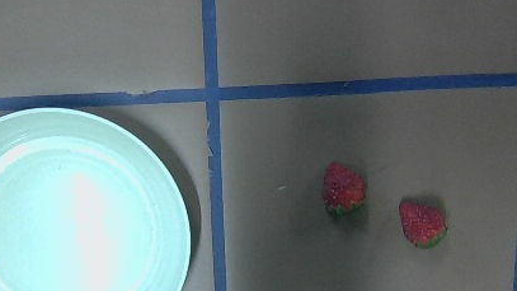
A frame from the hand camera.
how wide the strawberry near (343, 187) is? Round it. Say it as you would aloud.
three centimetres

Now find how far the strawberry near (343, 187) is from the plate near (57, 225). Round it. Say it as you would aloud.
twenty-two centimetres

